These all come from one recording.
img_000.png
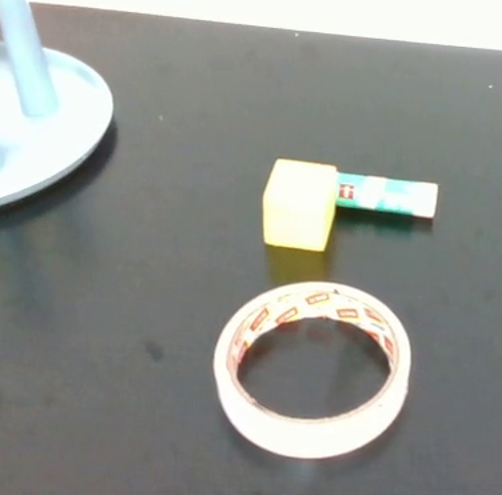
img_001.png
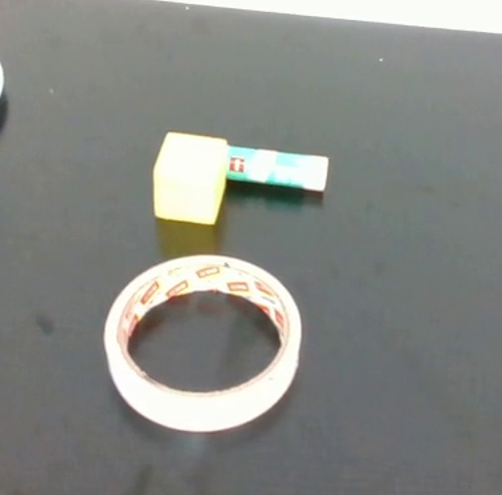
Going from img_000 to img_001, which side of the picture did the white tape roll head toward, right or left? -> left
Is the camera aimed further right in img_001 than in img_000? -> yes
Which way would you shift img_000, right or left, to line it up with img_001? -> left
